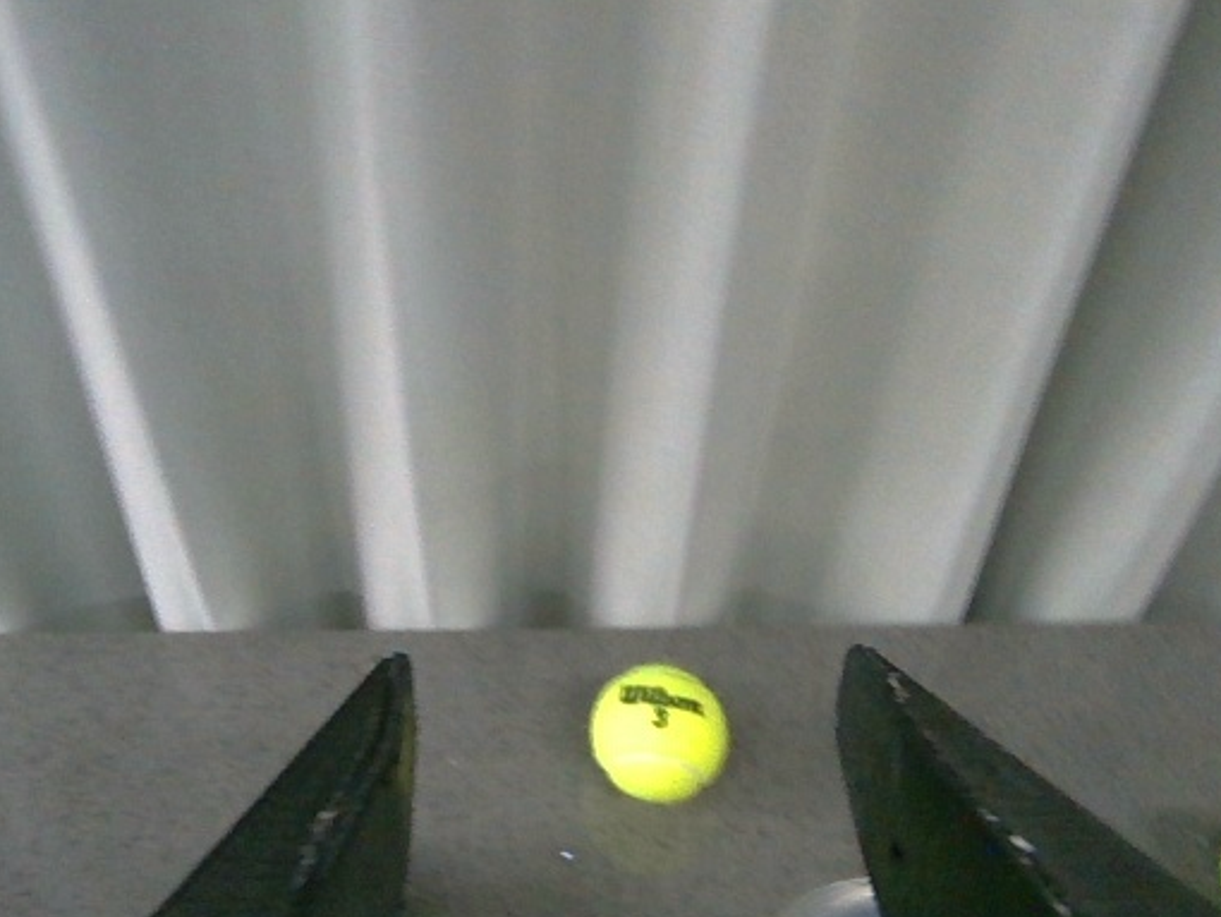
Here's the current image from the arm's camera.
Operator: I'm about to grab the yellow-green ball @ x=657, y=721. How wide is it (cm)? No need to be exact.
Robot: 7 cm
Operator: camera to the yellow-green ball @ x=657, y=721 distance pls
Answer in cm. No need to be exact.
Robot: 47 cm
